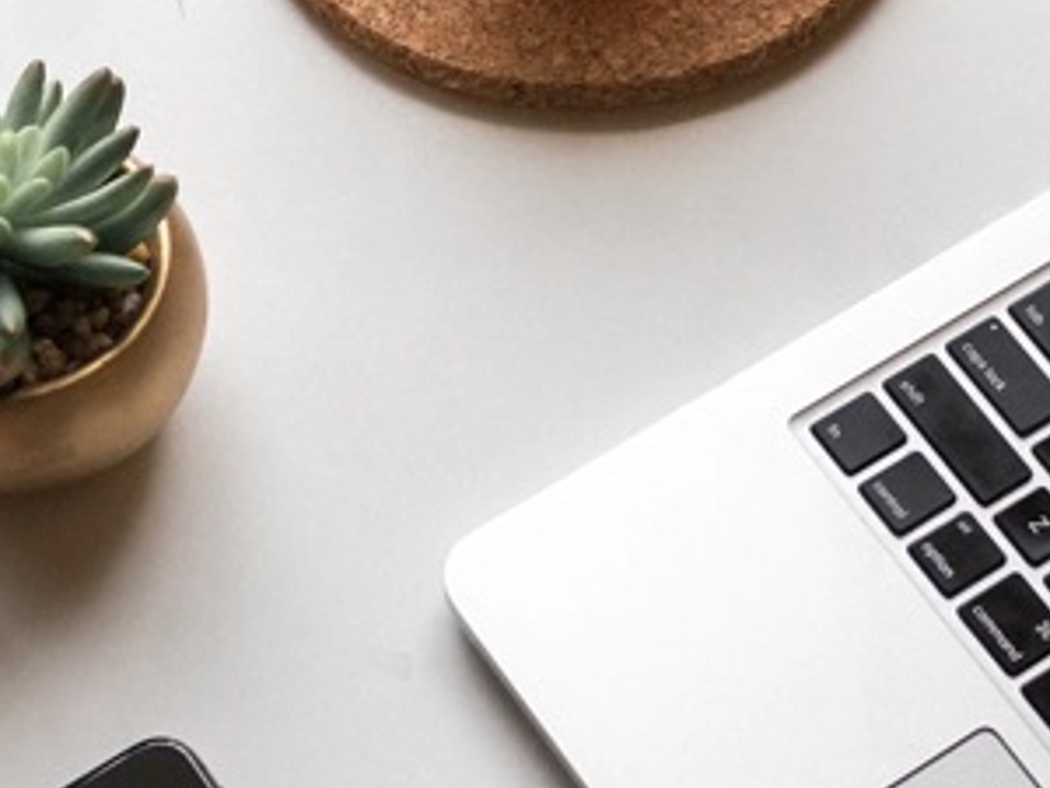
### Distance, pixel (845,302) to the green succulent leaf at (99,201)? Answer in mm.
199

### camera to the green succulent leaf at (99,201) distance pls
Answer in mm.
874

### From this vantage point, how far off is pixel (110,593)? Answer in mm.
944

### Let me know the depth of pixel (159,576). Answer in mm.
946

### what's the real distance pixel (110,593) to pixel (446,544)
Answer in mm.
81

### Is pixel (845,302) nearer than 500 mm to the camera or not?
no

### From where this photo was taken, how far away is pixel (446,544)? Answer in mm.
949

